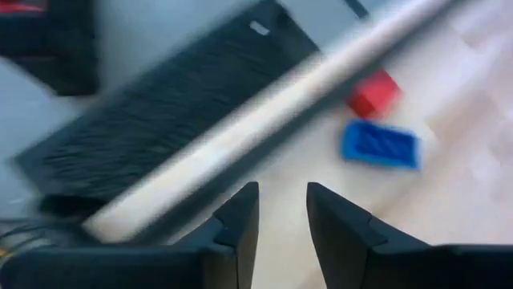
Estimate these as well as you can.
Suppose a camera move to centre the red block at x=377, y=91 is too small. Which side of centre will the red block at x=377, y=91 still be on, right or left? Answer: Right.
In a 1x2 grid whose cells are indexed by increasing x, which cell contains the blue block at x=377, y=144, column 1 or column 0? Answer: Column 1.
